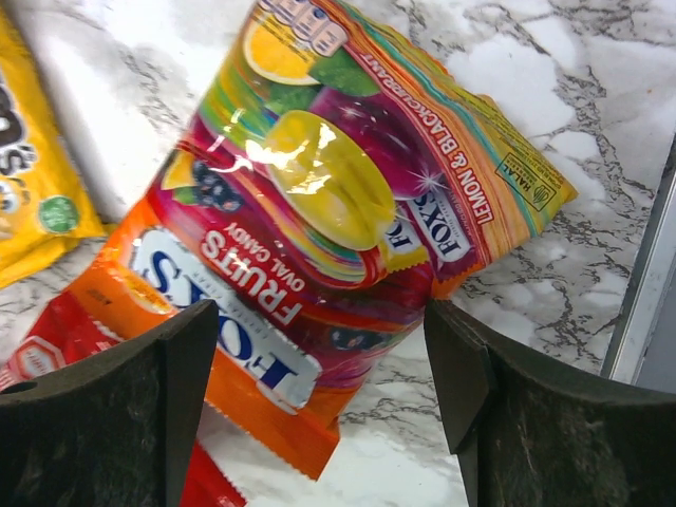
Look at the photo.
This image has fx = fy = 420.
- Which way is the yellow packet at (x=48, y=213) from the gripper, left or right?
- Hmm, left.
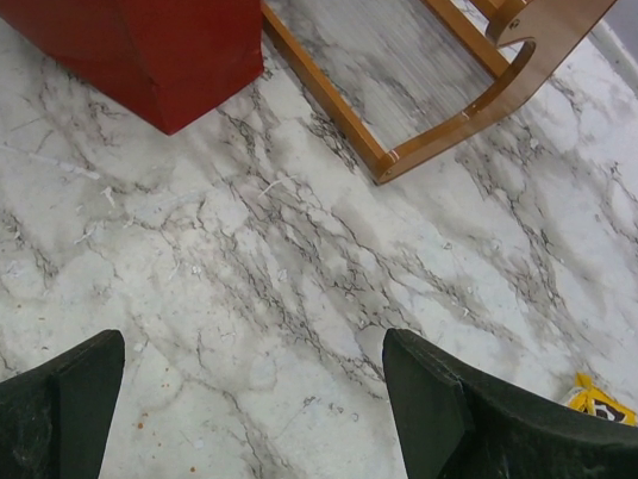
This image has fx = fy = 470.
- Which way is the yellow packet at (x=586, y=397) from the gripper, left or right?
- Hmm, right.
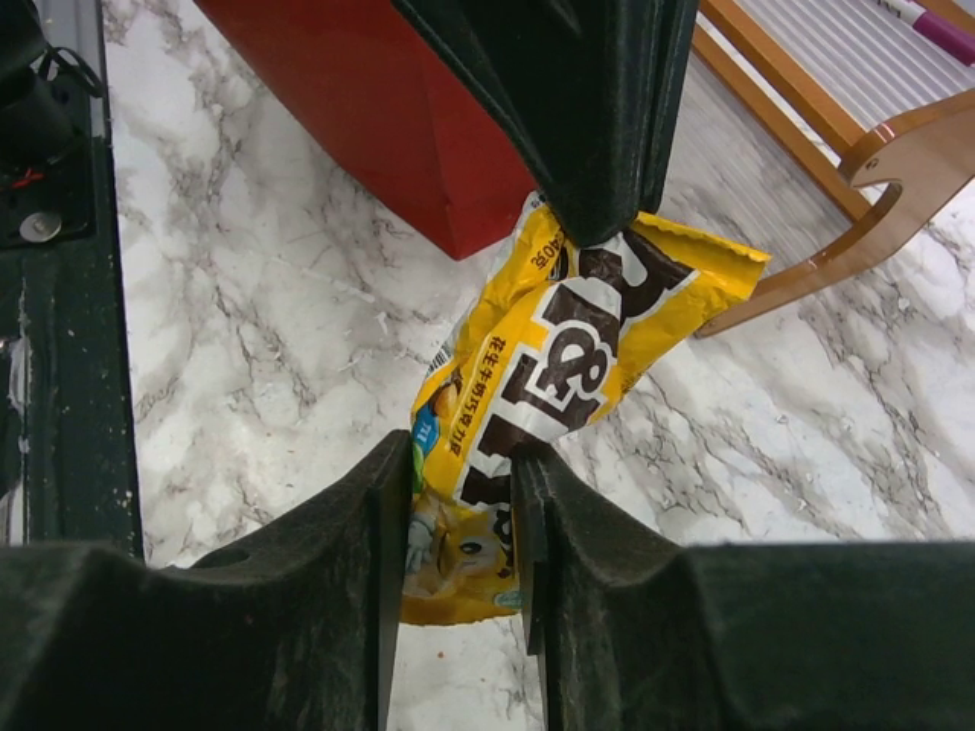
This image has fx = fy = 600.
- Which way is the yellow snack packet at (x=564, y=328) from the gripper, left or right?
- Hmm, right.
